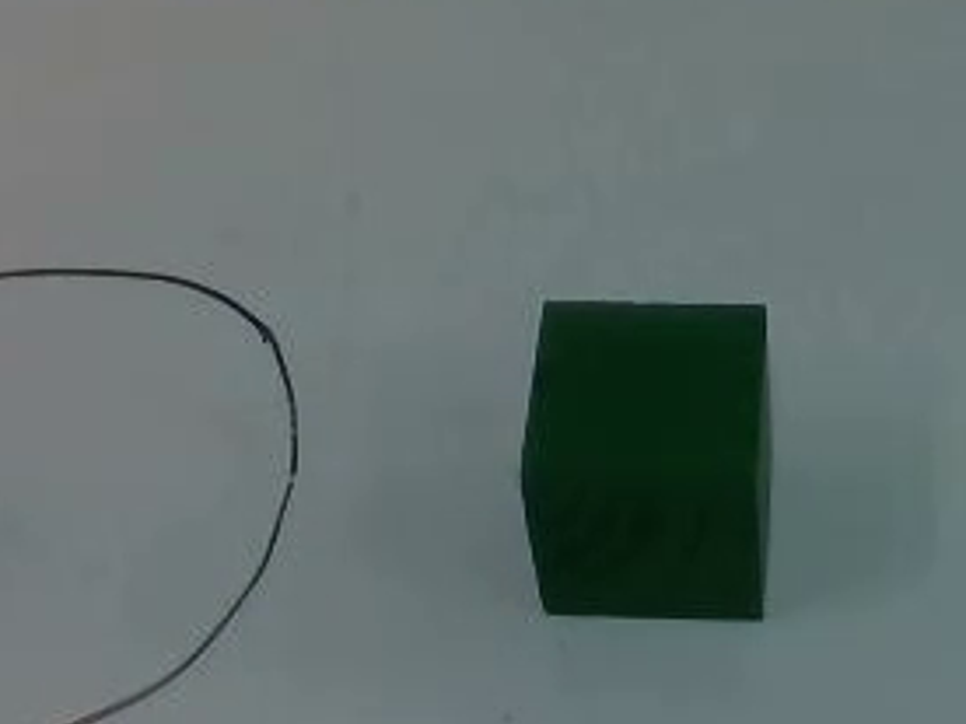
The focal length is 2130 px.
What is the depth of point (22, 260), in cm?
55.0
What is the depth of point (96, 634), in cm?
47.2
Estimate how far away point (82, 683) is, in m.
0.464
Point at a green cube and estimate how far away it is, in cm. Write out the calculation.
Position in the image: (645, 428)
Edge pixels: (645, 306), (645, 617)
Size in pixels = 617 - 306 = 311 px
Physical size: about 6.8 cm
Distance from the camera = focal length * physical size / size in pixels = 2130 * 6.8 / 311 = 46.6 cm
